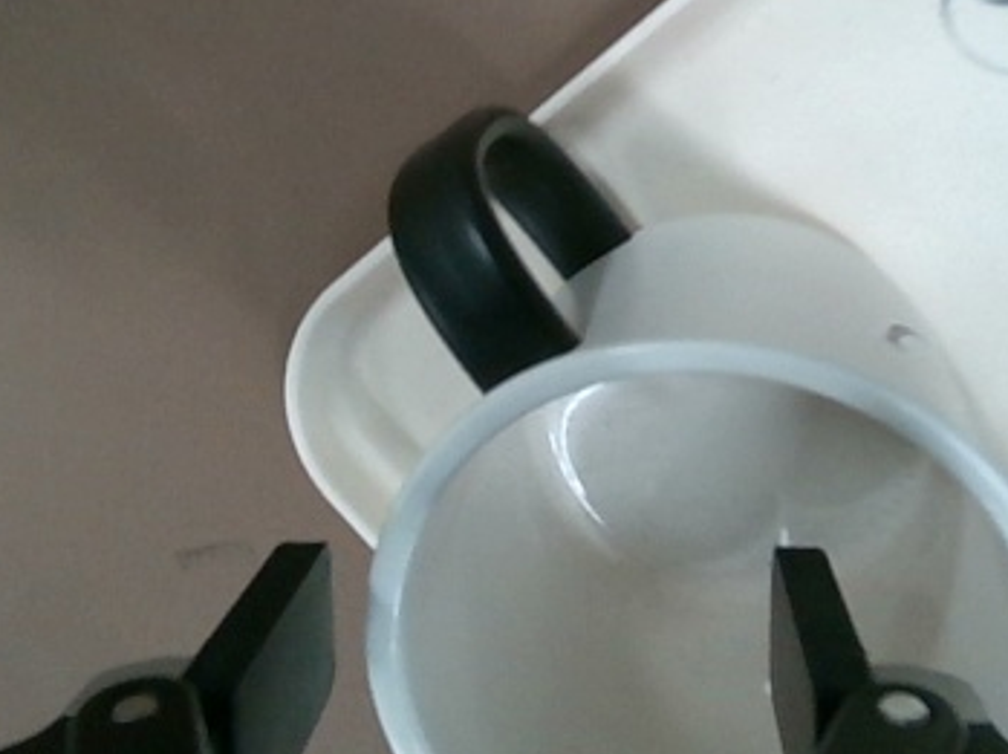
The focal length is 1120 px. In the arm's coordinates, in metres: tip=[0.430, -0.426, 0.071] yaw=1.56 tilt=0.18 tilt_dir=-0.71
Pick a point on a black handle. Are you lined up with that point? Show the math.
Black handle: pixel (483, 301)
Spot straight below the gripper: (606, 438)
Error right in the image ≈ -0.007 m
Error up in the image ≈ 0.052 m
Image right, in the arm's axes = (cos(yaw), sin(yaw)) = (cos(1.56), sin(1.56)) = (0.011, 1.000)
Image up, in the arm's axes = (-sin(yaw), cos(yaw)) = (-1.000, 0.011)
Move = error right · image right + error up · image up = -0.007 · (0.011, 1.000) + 0.052 · (-1.000, 0.011) = (-0.052, -0.006) m
Target = tip + move = (0.430, -0.426) + (-0.052, -0.006) = (0.378, -0.432) m
Distance to move = √((-0.052)² + (-0.006)²) = 0.052 m
Lined up (within 0.02 m)? 0.052 ≥ 0.02, so no
